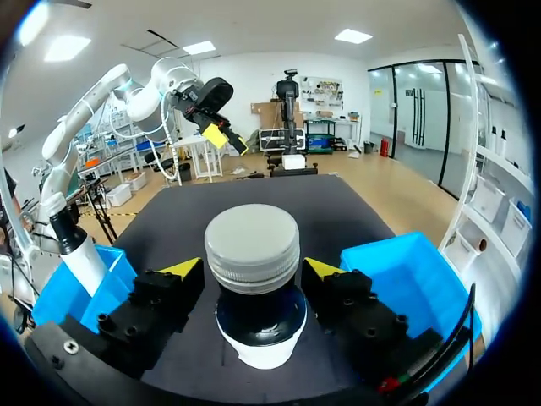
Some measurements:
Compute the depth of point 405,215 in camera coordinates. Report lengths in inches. approximately 60.7 in
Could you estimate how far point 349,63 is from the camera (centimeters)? approximately 327.1 cm
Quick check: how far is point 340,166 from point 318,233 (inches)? approximately 118.2 in
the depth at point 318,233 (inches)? approximately 14.1 in
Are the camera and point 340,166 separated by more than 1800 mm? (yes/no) yes
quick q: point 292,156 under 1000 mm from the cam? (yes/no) no
